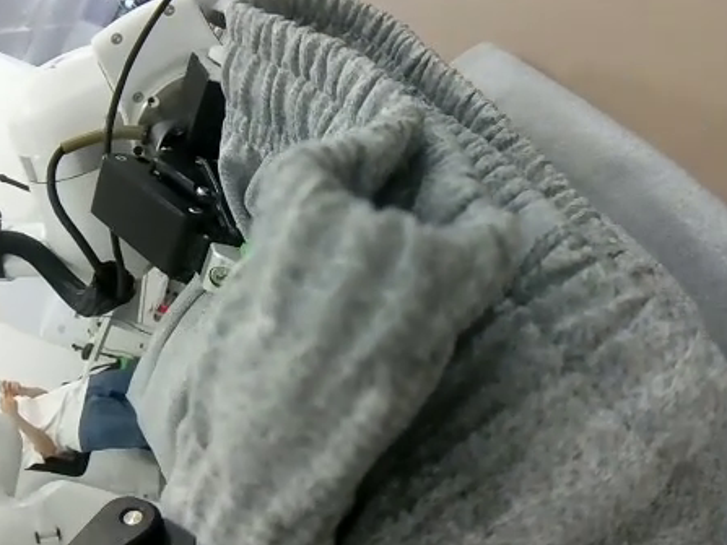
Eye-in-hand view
Question: Please estimate how far the surface at (405, 368) lies from the grey cloth at (467, 363).
Answer: around 15mm

Question: Please estimate how far the surface at (469, 288) lies from the surface at (628, 226).
Answer: around 137mm

Question: Please estimate how far the surface at (461, 18) lies from the surface at (602, 87).
Answer: around 169mm

Question: Please estimate how far the surface at (713, 103) lies from the surface at (679, 396).
Answer: around 142mm

